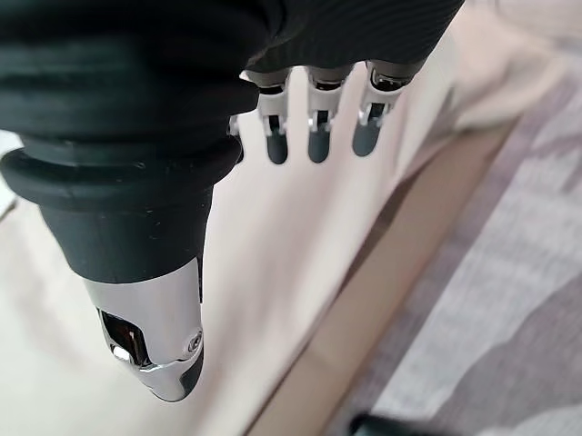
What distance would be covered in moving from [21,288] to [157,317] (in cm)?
29.9

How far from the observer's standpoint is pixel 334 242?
0.361 meters

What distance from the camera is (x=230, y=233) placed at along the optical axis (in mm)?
305

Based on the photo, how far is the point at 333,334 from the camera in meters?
0.402

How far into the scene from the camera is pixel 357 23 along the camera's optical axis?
0.083 meters

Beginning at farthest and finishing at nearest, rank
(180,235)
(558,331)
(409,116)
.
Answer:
(558,331), (409,116), (180,235)

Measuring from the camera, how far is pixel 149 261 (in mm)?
61

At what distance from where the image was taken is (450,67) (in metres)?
0.397

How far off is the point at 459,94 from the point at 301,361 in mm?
427

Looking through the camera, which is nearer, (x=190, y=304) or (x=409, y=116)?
(x=190, y=304)

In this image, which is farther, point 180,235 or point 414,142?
point 414,142

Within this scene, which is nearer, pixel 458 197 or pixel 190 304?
pixel 190 304

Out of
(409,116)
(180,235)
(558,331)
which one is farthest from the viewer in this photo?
(558,331)

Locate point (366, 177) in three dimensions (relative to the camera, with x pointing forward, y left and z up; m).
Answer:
(0.359, -0.111, 0.068)

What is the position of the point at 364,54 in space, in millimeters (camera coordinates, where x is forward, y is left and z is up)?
(101, -30, 62)

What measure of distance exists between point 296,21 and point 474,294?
0.684 metres

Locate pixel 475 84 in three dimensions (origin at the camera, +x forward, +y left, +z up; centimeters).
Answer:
(41.6, -28.4, 21.2)

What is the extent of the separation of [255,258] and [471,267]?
1.761 feet

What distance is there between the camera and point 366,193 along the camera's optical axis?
1.196ft

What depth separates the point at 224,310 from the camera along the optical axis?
1.010ft

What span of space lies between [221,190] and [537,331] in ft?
2.091

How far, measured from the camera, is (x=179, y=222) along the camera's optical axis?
0.061 meters

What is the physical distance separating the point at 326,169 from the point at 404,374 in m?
0.465
